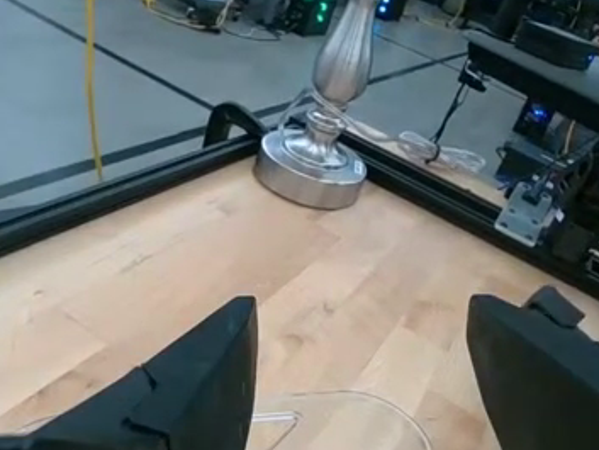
> Please determine how far apart point column 107, row 432 and point column 436, row 313 are. Measure in cm. Answer in JSON.
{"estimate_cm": 46.1}
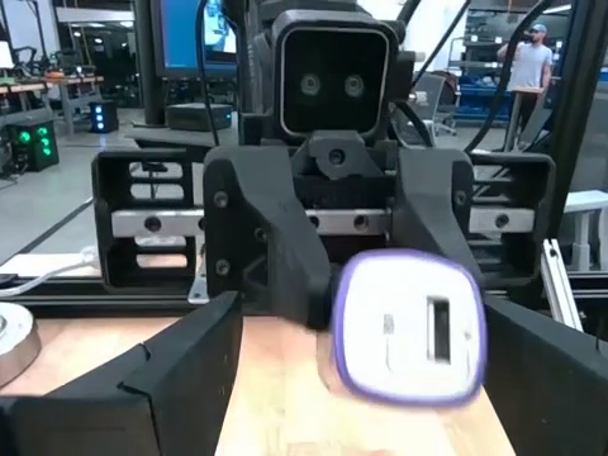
> Please determine how far apart point column 86, row 203 and point column 71, row 186 are. Measure in cm. Answer in JSON.
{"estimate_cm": 61.0}
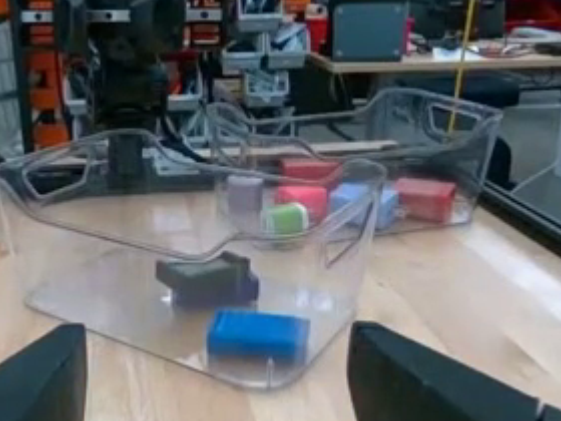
> Please determine how far apart point column 31, row 399 and point column 391, row 217 are. Measure in cm. Answer in JSON.
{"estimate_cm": 58.4}
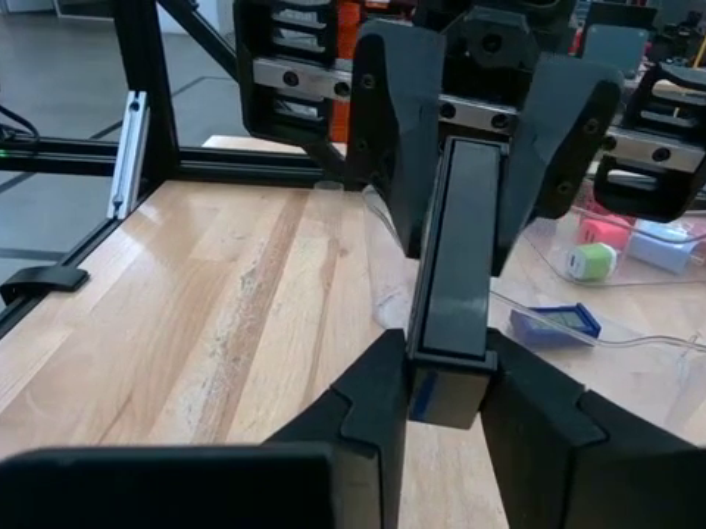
> Please determine how far apart point column 408, row 178 and point column 211, row 265 are. Measure in cm. Answer in JSON.
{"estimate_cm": 35.6}
